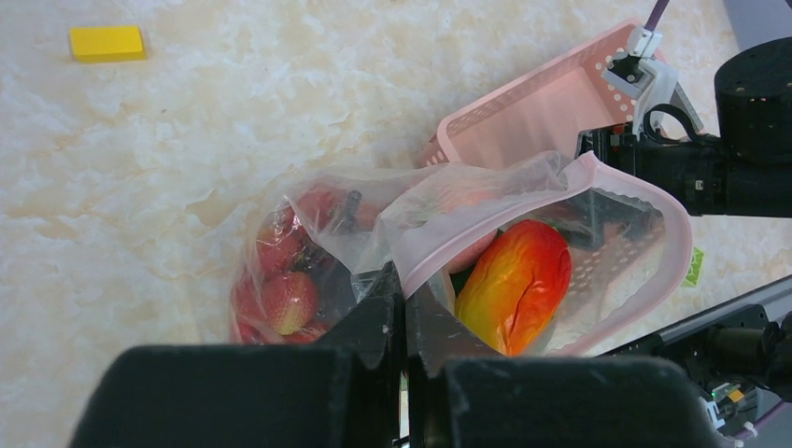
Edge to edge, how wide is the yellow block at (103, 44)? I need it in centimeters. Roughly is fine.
Approx. 3 centimeters.

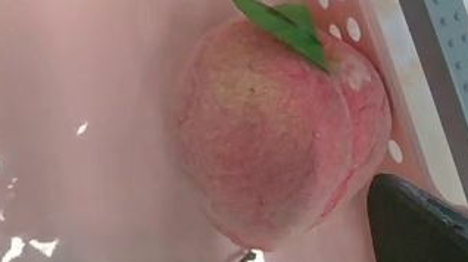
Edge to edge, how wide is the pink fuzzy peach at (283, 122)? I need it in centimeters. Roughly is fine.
Approx. 7 centimeters.

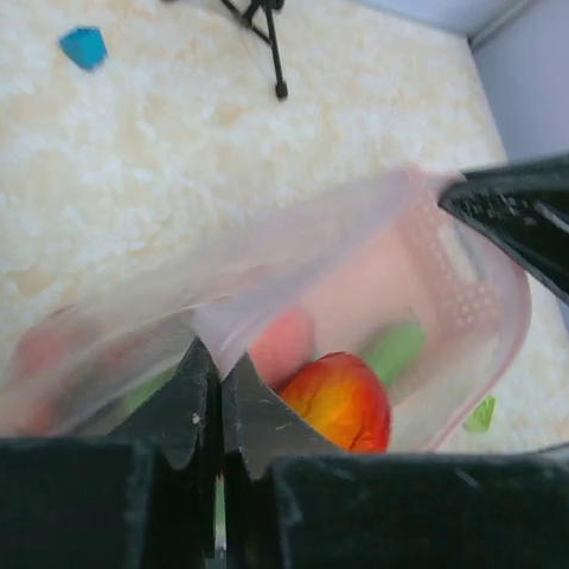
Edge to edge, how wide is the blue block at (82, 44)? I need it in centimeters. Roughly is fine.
Approx. 4 centimeters.

